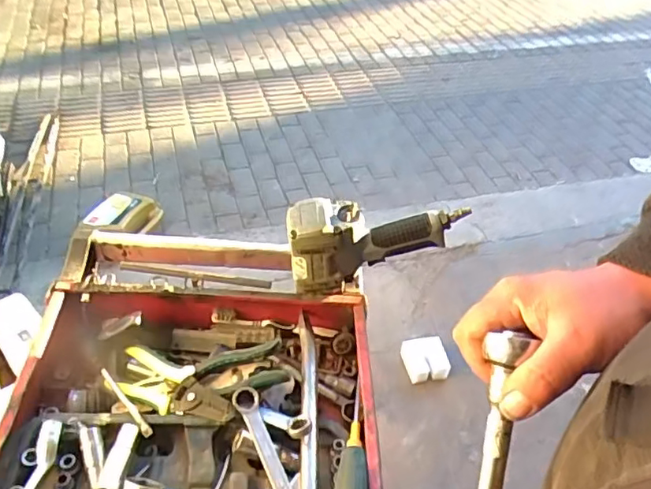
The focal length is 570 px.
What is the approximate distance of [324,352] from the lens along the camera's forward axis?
0.751 meters

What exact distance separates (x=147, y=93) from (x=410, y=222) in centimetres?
224.0

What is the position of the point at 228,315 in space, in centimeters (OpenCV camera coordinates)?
(-12.4, 9.1, 72.6)

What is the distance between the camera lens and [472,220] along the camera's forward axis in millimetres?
2132

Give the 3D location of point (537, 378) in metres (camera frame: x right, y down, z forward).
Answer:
(0.130, 0.082, 0.351)

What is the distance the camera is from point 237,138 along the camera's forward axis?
2453 millimetres

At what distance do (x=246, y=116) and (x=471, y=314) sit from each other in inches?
91.02

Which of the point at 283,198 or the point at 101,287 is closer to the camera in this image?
the point at 101,287

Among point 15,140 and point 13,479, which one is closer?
point 13,479

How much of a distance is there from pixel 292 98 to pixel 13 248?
1463 millimetres

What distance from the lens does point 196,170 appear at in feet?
7.604

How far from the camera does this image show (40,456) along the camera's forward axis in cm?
53.7

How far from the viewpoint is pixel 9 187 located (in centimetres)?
204.7

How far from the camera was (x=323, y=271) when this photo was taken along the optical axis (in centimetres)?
69.8

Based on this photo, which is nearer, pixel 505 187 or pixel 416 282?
pixel 416 282

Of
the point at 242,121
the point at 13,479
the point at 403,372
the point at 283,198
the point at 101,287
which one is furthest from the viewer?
the point at 242,121

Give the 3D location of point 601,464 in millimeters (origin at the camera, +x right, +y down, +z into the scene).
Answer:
(143, 114, 296)

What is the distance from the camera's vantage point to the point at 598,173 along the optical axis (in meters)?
2.563

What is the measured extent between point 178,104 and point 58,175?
2.124ft

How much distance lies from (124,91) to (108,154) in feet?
1.545

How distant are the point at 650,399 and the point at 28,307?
4.720ft

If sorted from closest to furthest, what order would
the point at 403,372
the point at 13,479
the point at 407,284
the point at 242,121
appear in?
the point at 13,479 < the point at 403,372 < the point at 407,284 < the point at 242,121

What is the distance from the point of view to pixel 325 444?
0.609 m
